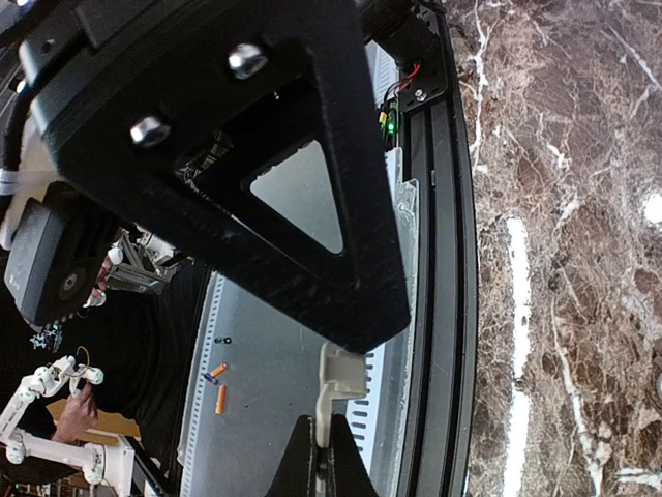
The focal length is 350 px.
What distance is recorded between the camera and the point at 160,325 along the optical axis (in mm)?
889

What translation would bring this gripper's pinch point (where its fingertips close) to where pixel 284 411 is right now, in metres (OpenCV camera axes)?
(-0.042, 0.132, 0.280)

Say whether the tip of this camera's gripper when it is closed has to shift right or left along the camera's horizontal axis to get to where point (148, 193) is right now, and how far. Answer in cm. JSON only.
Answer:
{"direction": "left", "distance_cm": 3.1}

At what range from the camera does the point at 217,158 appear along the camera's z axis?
12.0 cm

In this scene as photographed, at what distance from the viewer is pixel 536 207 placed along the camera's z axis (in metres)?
0.24

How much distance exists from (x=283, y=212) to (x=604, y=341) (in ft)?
1.46

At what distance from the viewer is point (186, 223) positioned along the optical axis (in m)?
0.06

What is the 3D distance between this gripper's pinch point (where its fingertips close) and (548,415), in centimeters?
18.0

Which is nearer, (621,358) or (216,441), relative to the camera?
(621,358)

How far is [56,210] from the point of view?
88mm

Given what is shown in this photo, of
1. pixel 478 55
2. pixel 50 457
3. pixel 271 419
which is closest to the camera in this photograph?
pixel 478 55

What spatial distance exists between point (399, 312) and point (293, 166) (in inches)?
20.16

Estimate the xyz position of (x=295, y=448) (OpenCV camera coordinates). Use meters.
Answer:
(-0.006, 0.046, 0.073)

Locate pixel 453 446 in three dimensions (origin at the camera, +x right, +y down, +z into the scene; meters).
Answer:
(0.098, 0.146, 0.223)

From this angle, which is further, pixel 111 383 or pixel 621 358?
pixel 111 383

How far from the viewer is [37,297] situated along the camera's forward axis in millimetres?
91

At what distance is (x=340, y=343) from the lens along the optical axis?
0.253ft

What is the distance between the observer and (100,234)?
0.11m

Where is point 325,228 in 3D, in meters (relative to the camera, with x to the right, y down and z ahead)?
(0.005, -0.026, 0.436)

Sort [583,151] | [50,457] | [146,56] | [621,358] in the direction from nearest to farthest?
[146,56] < [621,358] < [583,151] < [50,457]

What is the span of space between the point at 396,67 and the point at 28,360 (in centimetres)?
96.0

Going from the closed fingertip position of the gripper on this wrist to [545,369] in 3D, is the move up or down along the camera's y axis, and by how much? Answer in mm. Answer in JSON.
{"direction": "down", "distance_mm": 28}

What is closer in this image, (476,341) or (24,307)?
(24,307)

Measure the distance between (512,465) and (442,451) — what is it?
58mm

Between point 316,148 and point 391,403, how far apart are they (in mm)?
384

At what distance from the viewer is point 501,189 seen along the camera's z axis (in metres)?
0.27

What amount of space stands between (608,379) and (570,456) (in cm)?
5.4
